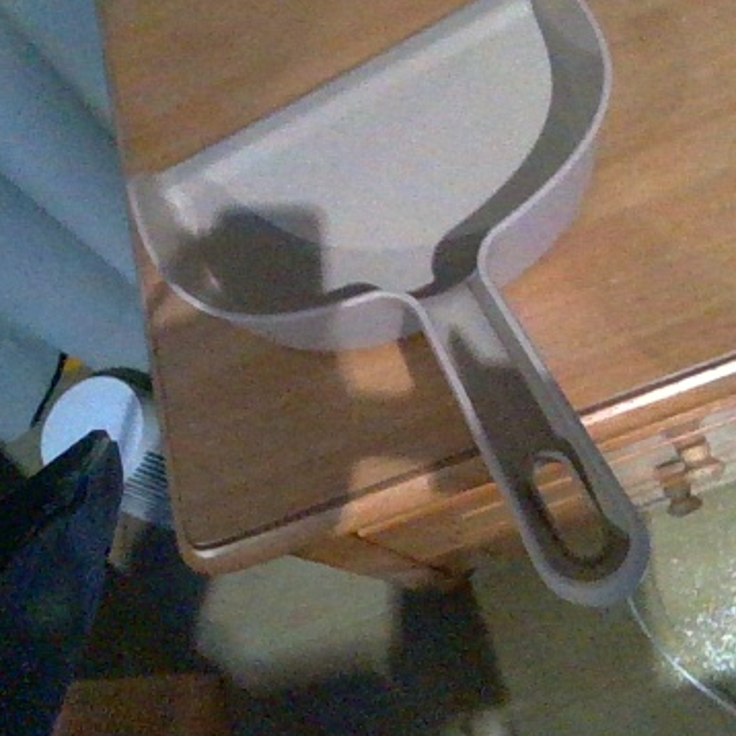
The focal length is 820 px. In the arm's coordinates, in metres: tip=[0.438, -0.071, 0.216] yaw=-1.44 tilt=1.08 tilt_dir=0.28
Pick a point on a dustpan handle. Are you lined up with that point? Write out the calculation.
Dustpan handle: at (519, 412)
Where the gripper would land if lowered vertically: (588, 734)
Offset right in the picture ≈ 0.000 m
Offset up in the picture ≈ 0.067 m
Picture right, in the arm's axes = (cos(yaw), sin(yaw)) = (cos(-1.44), sin(-1.44)) = (0.130, -0.991)
Picture up, in the arm's axes = (-sin(yaw), cos(yaw)) = (0.991, 0.130)
Move = offset right * picture right + offset up * picture up = 0.000 * (0.130, -0.991) + 0.067 * (0.991, 0.130) = (0.066, 0.009) m
Target = tip + move = (0.438, -0.071) + (0.066, 0.009) = (0.504, -0.062) m
Distance to move = sqrt(0.066^2 + 0.009^2) = 0.067 m
Lined up (within 0.02 m)? 0.067 >= 0.02, so no
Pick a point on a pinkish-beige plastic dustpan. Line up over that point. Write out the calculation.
Pinkish-beige plastic dustpan: at (366, 216)
Where the gripper would land if lowered vertically: (588, 734)
Offset right in the picture ≈ -0.068 m
Offset up in the picture ≈ 0.198 m
Picture right, in the arm's axes = (cos(yaw), sin(yaw)) = (cos(-1.44), sin(-1.44)) = (0.130, -0.991)
Picture up, in the arm's axes = (-sin(yaw), cos(yaw)) = (0.991, 0.130)
Move = offset right * picture right + offset up * picture up = -0.068 * (0.130, -0.991) + 0.198 * (0.991, 0.130) = (0.187, 0.093) m
Target = tip + move = (0.438, -0.071) + (0.187, 0.093) = (0.625, 0.022) m
Distance to move = sqrt(0.187^2 + 0.093^2) = 0.209 m
Already lined up (within 0.02 m)? 0.209 >= 0.02, so no
